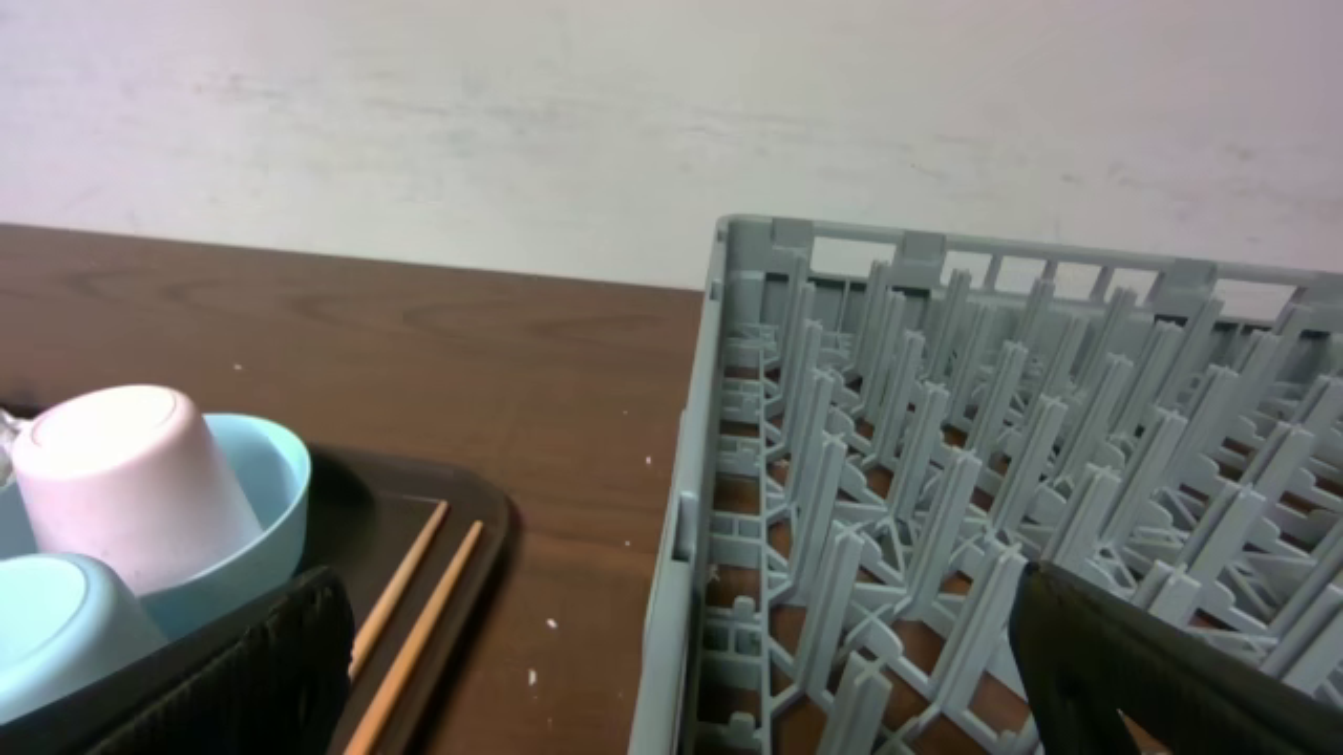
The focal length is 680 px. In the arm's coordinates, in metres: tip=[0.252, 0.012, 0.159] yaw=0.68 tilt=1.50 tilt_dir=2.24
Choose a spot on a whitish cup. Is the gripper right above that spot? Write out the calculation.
Whitish cup: pixel (129, 483)
Going straight down, the gripper lands: below the picture
Gap right in the picture ≈ -0.186 m
Gap up in the picture ≈ 0.122 m
Picture right, in the arm's axes = (cos(yaw), sin(yaw)) = (cos(0.68), sin(0.68)) = (0.778, 0.629)
Picture up, in the arm's axes = (-sin(yaw), cos(yaw)) = (-0.629, 0.778)
Move = gap right · picture right + gap up · picture up = -0.186 · (0.778, 0.629) + 0.122 · (-0.629, 0.778) = (-0.221, -0.022) m
New position = tip + move = (0.252, 0.012) + (-0.221, -0.022) = (0.031, -0.010) m
Distance to move = √((-0.221)² + (-0.022)²) = 0.222 m
Lined up (within 0.02 m)? 0.222 ≥ 0.02, so no
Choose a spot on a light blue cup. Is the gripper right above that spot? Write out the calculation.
Light blue cup: pixel (263, 449)
Going straight down, the gripper lands: below the picture
Gap right in the picture ≈ -0.183 m
Gap up in the picture ≈ 0.193 m
Picture right, in the arm's axes = (cos(yaw), sin(yaw)) = (cos(0.68), sin(0.68)) = (0.778, 0.629)
Picture up, in the arm's axes = (-sin(yaw), cos(yaw)) = (-0.629, 0.778)
Move = gap right · picture right + gap up · picture up = -0.183 · (0.778, 0.629) + 0.193 · (-0.629, 0.778) = (-0.264, 0.035) m
New position = tip + move = (0.252, 0.012) + (-0.264, 0.035) = (-0.012, 0.047) m
Distance to move = √((-0.264)² + 0.035²) = 0.266 m
Lined up (within 0.02 m)? 0.266 ≥ 0.02, so no
